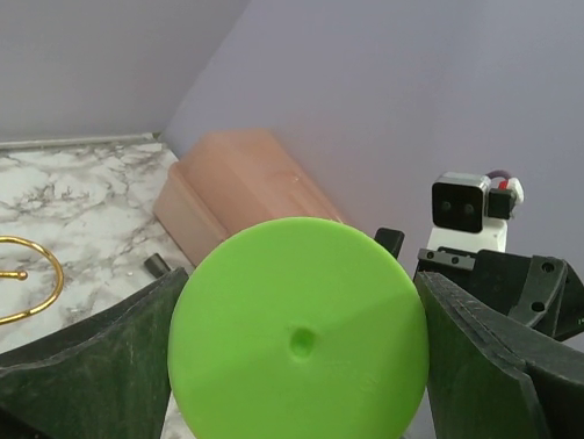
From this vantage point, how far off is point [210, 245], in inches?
31.9in
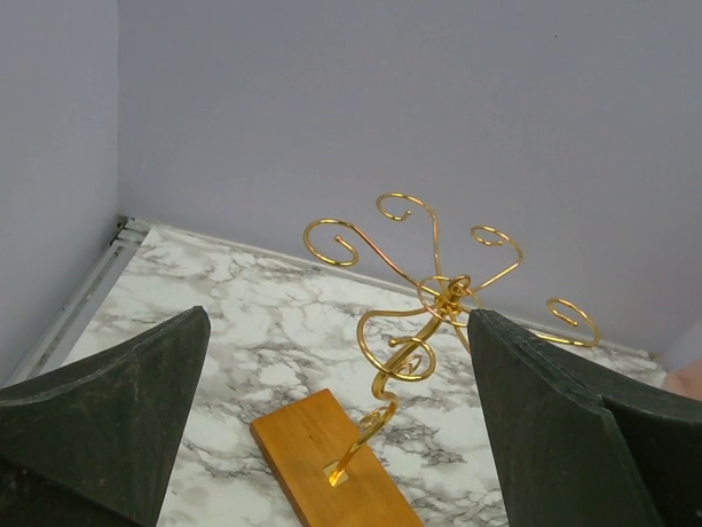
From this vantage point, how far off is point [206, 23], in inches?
24.0in
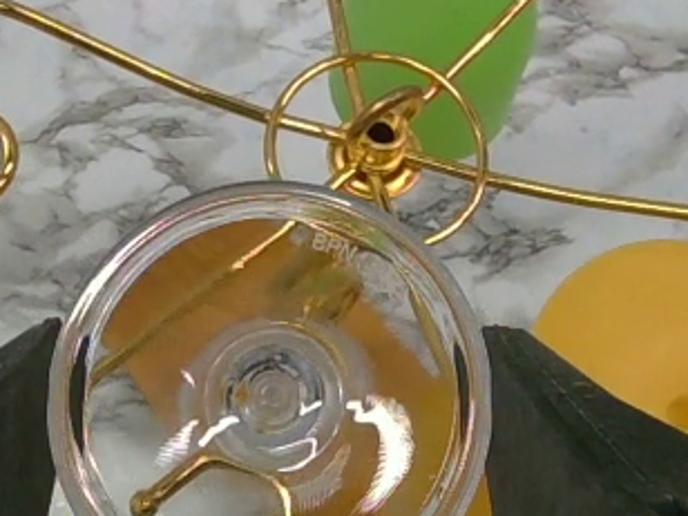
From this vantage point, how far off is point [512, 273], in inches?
22.2in
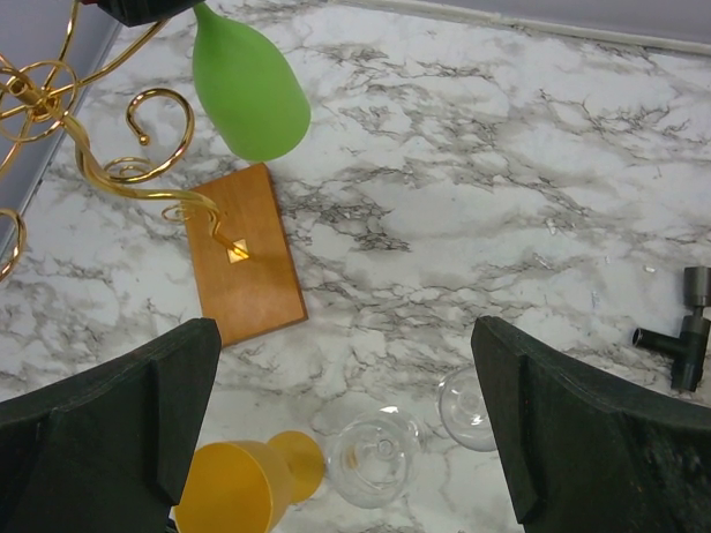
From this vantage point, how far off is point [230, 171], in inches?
24.1in
